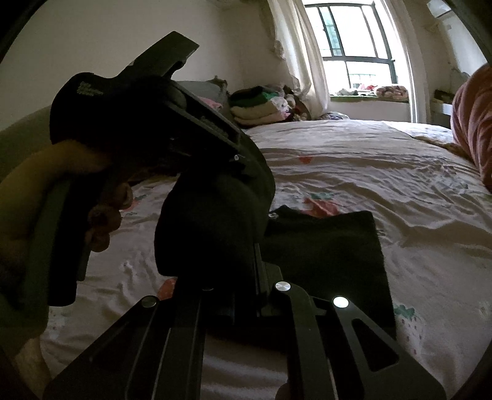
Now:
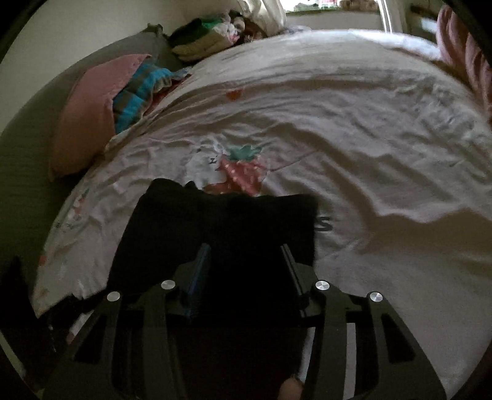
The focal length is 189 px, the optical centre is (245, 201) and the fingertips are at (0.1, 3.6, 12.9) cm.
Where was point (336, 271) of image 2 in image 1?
[392, 253]
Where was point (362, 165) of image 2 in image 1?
[397, 206]
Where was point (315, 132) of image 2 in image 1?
[369, 189]
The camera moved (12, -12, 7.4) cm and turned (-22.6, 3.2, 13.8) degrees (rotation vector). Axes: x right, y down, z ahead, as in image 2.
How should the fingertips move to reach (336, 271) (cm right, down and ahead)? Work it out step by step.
Same point in image 1: (392, 253)
Lens distortion: large, but it has little effect on this depth
Without the rotation = (392, 253) rotated by (22.6, -3.2, -13.8) degrees = (376, 143)
Shift in y = 143 − 271 = -128 px
Pixels from centre = 143 − 201 = -58 px
Depth = (focal length × move down − pixels from centre × move ahead) ÷ shift = (189 × (-12) − (-58) × 7.4) ÷ (-128) = (-2268 − (-429.2)) ÷ (-128) = -1838.8 ÷ (-128) = 14.4 cm
Right of the camera ≈ 8.1 cm
Down from the camera ≈ 6.1 cm
From the fingertips = (right, down, depth) − fingertips = (8.1, 6.1, 14.4) − (0.1, 3.6, 12.9) = (8.0, 2.5, 1.5) cm
Would the fingertips close on that exact spot? no
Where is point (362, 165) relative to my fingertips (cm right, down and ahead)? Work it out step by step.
Same point in image 1: (397, 206)
Lens distortion: too large to triangulate
Depth by eye ≈ 17.6 cm
Right of the camera ≈ 12.9 cm
Down from the camera ≈ -4.0 cm
From the fingertips = (right, down, depth) − fingertips = (12.9, -4.0, 17.6) − (0.1, 3.6, 12.9) = (12.8, -7.6, 4.7) cm
Would the fingertips close on that exact spot? no
